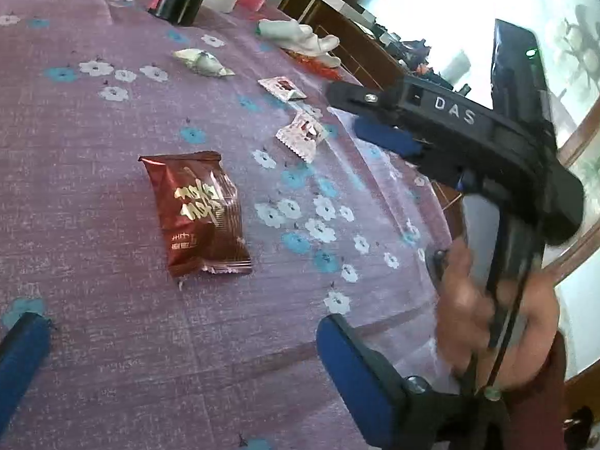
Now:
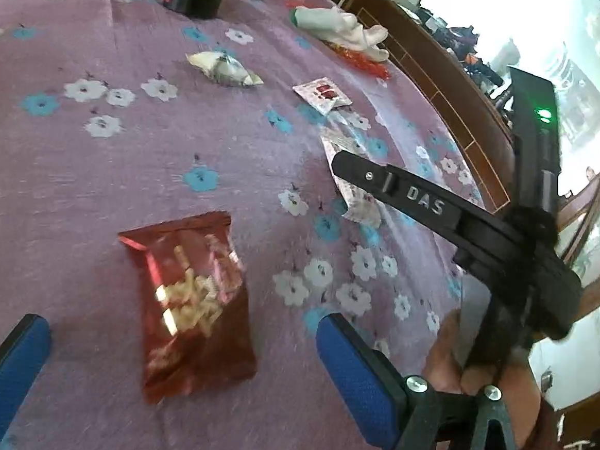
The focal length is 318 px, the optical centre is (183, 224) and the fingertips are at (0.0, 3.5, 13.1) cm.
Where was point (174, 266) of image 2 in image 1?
[186, 176]
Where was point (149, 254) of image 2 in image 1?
[166, 167]
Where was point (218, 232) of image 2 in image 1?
[213, 163]
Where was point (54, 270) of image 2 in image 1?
[86, 185]
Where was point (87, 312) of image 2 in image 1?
[115, 215]
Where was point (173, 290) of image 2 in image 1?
[188, 190]
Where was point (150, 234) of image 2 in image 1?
[163, 159]
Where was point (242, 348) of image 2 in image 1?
[241, 246]
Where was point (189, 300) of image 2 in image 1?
[200, 198]
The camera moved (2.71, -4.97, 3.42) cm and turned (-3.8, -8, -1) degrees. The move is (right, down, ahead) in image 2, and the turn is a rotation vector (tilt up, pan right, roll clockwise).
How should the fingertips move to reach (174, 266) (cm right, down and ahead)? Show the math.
Match in image 1: (186, 176)
Lens distortion: small
Corrected for the turn = (186, 176) rotated by (3.8, 8, 1) degrees = (232, 154)
Parallax in y = 154 - 266 = -112 px
Pixels from centre = 154 - 224 = -70 px
Depth = (focal length * move down - pixels from centre * move ahead) / parallax = (318 * (-4.97) - (-70) * 3.42) / (-112) = (-1580.46 - (-239.4)) / (-112) = -1341.06 / (-112) = 12.0 cm
Right of the camera = (x - centre x) * depth / focal length = (174 - 183) * 12.0 / 318 = -0.3 cm
Down from the camera = (y - centre y) * depth / focal length = (266 - 224) * 12.0 / 318 = 1.6 cm
Offset = (right, down, depth) - fingertips = (-0.3, 1.6, 12.0) - (0.0, 3.5, 13.1) = (-0.3, -1.9, -1.1) cm
Between the fingers? no
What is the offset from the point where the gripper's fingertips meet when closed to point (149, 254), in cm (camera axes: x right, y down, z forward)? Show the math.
Match in image 1: (166, 167)
Lens distortion: small
Corrected for the turn = (166, 167) rotated by (3.8, 8, 1) degrees = (212, 145)
Parallax in y = 145 - 254 = -109 px
Pixels from centre = 145 - 224 = -79 px
Depth = (focal length * move down - pixels from centre * move ahead) / parallax = (318 * (-4.97) - (-79) * 3.42) / (-109) = (-1580.46 - (-270.18)) / (-109) = -1310.28 / (-109) = 12.0 cm
Right of the camera = (x - centre x) * depth / focal length = (149 - 183) * 12.0 / 318 = -1.3 cm
Down from the camera = (y - centre y) * depth / focal length = (254 - 224) * 12.0 / 318 = 1.1 cm
Offset = (right, down, depth) - fingertips = (-1.3, 1.1, 12.0) - (0.0, 3.5, 13.1) = (-1.3, -2.4, -1.1) cm
Between the fingers? no
